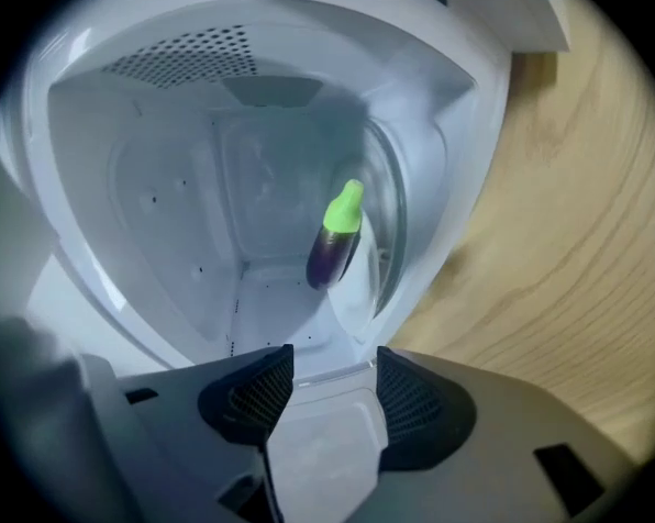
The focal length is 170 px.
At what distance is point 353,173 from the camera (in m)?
0.172

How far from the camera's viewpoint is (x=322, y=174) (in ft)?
0.857

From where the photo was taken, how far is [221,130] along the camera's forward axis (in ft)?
0.587

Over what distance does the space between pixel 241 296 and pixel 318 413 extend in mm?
218

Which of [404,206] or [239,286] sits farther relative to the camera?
[239,286]

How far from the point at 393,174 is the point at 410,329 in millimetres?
168

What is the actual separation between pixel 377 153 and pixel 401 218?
0.202 feet

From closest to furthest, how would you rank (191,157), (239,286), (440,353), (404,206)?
1. (404,206)
2. (440,353)
3. (191,157)
4. (239,286)

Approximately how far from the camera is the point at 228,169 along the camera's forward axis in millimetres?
223

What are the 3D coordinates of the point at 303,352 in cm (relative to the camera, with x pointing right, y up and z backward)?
(-3.4, -12.9, -21.9)

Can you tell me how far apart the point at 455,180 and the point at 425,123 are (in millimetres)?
42

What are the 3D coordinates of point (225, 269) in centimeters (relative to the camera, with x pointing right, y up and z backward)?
(-17.8, -1.4, -26.6)

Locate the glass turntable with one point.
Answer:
[386,231]

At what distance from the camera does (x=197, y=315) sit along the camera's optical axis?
15.9 cm

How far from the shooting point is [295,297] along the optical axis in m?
0.304

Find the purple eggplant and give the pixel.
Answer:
[334,238]

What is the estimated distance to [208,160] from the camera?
19.1 centimetres

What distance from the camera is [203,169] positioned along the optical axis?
19.0cm

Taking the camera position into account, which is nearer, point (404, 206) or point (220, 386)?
point (220, 386)
